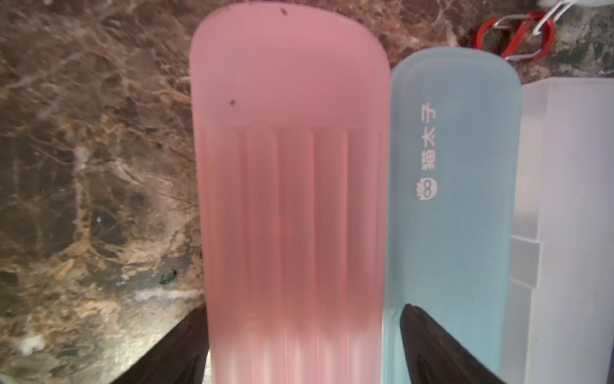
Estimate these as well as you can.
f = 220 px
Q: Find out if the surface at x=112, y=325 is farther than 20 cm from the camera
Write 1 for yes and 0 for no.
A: 0
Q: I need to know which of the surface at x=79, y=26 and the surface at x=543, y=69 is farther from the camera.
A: surface at x=543, y=69
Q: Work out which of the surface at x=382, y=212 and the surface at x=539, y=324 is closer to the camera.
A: surface at x=382, y=212
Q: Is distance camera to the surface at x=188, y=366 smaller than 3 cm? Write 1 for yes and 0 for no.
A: 0
